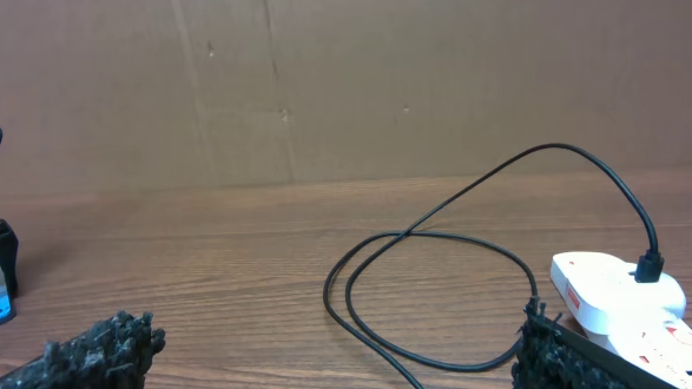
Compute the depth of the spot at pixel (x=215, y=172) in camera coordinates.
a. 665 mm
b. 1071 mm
a
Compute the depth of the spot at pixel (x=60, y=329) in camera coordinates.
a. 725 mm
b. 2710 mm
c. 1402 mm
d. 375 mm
d
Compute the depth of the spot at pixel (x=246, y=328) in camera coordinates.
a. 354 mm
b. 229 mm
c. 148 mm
a
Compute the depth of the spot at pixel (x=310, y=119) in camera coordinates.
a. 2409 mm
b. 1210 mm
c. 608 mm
c
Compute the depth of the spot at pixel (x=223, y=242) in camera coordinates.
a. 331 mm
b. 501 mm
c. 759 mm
b
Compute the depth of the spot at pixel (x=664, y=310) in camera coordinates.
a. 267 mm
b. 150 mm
a
